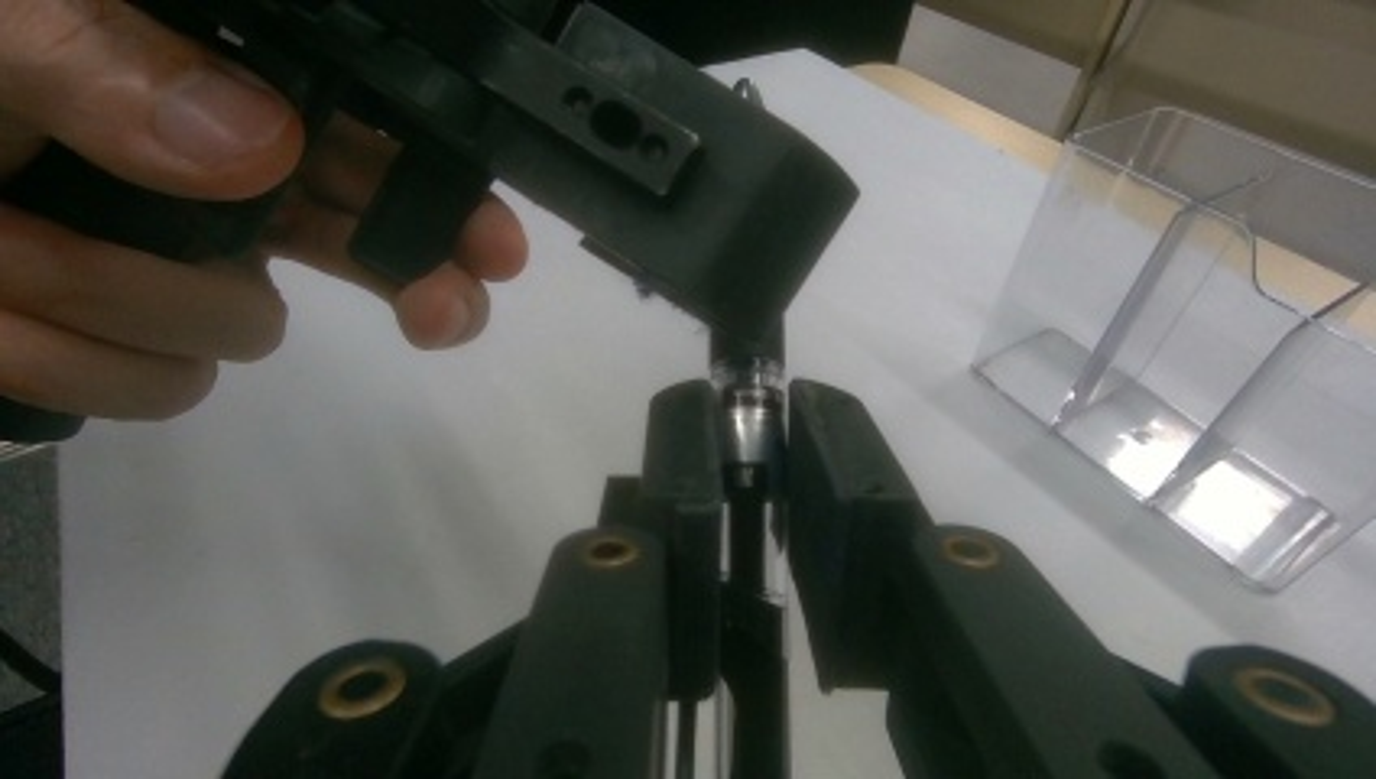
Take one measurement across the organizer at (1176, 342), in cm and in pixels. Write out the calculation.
Physical size ≈ 12.2 cm
Edges: (1145, 503), (1293, 153)
Size in pixels = √((1293 − 1145)² + (503 − 153)²) = 380 px
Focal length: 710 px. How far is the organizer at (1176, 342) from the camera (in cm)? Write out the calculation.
Depth = focal length × physical size ÷ size in pixels = 710 × 12.2 ÷ 380 = 22.8 cm
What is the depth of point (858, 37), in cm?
131.9
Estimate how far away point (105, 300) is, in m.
0.123
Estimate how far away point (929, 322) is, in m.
0.317
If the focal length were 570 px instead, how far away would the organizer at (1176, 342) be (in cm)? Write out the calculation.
Depth = focal length × physical size ÷ size in pixels = 570 × 12.2 ÷ 380 = 18.3 cm
